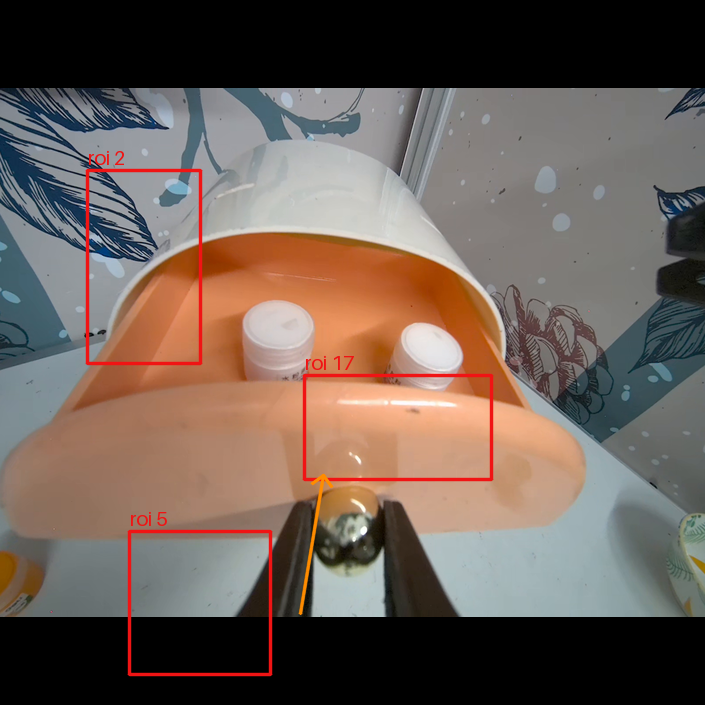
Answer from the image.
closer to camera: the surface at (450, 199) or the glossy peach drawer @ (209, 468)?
glossy peach drawer @ (209, 468)
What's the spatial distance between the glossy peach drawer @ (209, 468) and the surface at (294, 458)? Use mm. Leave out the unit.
23
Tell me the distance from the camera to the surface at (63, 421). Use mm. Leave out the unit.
74
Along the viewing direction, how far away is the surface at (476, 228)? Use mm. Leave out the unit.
529
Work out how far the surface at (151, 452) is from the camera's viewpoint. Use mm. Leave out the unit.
74
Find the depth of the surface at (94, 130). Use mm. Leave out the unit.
302
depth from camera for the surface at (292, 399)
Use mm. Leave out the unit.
71
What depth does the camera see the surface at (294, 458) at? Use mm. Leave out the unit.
80
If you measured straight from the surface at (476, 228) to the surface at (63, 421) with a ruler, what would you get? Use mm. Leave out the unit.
587
